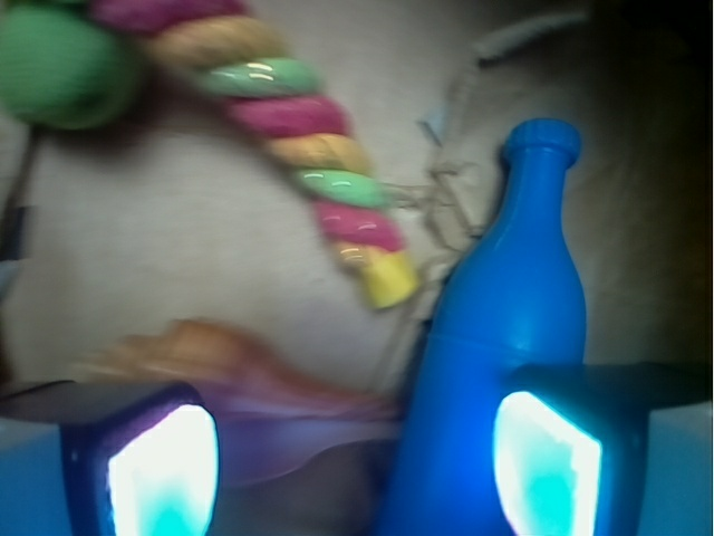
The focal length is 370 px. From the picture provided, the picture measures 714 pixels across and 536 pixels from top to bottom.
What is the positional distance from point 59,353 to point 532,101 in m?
0.150

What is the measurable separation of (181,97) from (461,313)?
3.65 inches

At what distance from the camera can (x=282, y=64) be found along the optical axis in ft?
0.265

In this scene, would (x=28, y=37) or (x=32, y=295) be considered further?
(x=32, y=295)

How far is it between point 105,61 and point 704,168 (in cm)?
16.5

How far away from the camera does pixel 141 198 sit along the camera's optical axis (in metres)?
0.098

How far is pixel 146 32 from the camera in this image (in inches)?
2.83

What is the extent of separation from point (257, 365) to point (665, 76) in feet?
0.481

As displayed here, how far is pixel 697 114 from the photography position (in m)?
0.098

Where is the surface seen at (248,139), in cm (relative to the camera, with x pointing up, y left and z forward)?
(3.7, 2.5, 10.0)

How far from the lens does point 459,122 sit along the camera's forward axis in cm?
10.2

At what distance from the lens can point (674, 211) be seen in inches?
4.01

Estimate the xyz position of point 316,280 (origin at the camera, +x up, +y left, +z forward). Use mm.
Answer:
(-2, 6, 101)

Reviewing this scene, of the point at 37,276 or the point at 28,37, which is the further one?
the point at 37,276

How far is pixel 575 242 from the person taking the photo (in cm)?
10.4

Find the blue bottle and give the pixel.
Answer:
(509, 325)

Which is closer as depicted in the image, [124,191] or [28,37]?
[28,37]

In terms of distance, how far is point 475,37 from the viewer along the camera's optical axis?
0.333 feet

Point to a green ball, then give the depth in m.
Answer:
(63,61), 0.071 m
